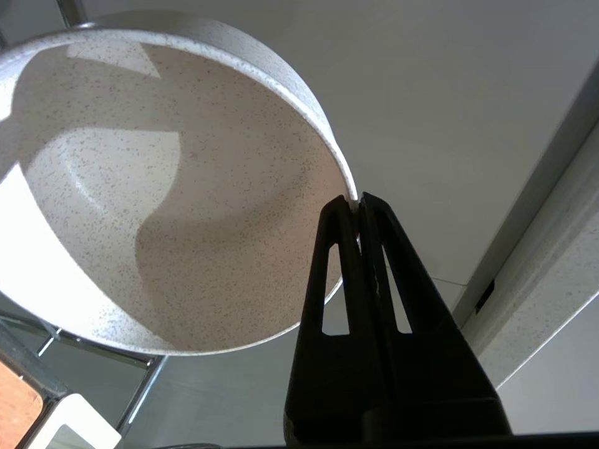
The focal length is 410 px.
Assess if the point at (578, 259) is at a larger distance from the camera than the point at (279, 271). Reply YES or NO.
YES.
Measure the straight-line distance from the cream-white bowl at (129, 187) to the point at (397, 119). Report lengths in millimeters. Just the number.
151
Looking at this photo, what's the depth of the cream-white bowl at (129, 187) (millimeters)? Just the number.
165
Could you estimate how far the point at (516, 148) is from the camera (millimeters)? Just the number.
225
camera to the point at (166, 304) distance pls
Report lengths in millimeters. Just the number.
164
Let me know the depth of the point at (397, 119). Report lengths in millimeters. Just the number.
234
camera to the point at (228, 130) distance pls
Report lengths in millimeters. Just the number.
155
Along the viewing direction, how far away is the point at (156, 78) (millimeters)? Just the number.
139
